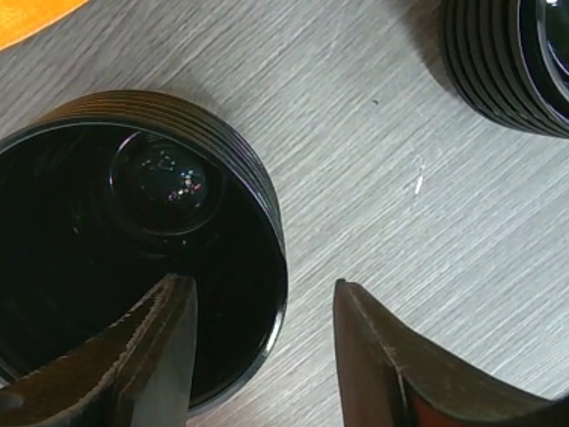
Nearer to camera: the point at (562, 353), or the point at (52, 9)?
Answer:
point at (52, 9)
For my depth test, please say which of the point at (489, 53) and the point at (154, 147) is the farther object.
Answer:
point at (154, 147)
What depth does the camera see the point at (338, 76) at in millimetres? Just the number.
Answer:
263
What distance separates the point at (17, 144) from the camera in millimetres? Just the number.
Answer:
138
